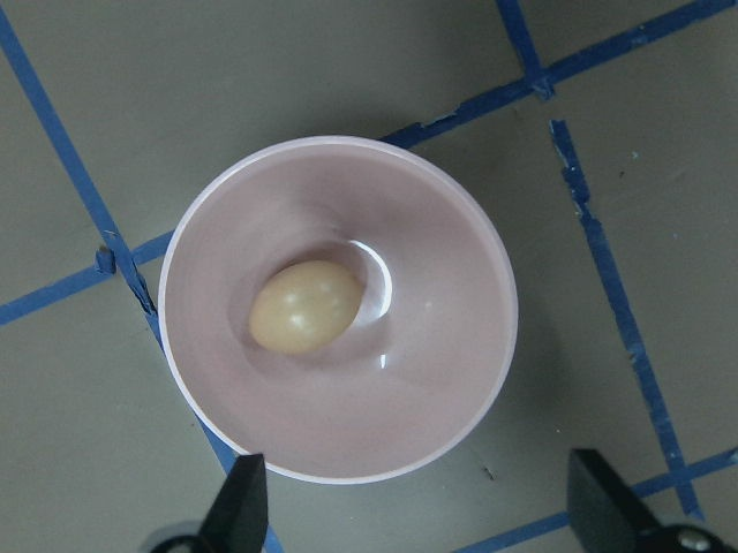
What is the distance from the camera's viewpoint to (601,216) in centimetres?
24.3

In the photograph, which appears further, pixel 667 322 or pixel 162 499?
pixel 162 499

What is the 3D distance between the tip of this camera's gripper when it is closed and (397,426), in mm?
80

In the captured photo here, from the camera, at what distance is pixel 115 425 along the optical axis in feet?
0.872

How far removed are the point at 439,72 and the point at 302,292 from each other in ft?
0.372

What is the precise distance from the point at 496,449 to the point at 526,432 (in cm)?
1.7

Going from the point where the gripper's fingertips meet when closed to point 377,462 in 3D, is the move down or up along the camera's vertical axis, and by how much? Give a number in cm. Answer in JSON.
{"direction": "down", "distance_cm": 2.2}

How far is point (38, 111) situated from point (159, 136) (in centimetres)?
5.6

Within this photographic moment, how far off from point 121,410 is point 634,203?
0.864ft

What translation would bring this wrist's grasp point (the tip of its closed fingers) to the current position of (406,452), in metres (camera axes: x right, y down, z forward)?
(0.002, 0.017, 0.070)

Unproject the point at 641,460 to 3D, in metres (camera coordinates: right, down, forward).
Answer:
(0.133, 0.090, 0.264)

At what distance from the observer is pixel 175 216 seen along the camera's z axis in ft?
0.810

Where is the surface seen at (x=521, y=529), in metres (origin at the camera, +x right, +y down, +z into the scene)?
(0.076, 0.128, 0.273)

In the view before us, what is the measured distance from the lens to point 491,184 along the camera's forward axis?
0.241 metres

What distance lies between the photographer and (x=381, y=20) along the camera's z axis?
22.9 cm

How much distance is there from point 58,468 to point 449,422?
20.0 cm

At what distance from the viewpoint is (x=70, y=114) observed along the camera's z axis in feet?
0.786

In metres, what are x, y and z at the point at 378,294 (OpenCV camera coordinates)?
(0.003, 0.007, 0.248)

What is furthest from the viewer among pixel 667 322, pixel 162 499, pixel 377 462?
pixel 162 499

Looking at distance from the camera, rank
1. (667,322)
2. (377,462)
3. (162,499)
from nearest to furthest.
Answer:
(377,462) → (667,322) → (162,499)

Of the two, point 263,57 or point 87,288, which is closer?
point 263,57

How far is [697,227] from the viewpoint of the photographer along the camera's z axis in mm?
243

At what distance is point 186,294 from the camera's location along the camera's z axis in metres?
0.203

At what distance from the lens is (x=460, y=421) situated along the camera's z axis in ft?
0.744

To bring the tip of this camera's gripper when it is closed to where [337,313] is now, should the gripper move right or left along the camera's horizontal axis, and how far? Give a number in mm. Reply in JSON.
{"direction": "left", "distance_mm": 28}

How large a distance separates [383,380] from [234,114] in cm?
13.9
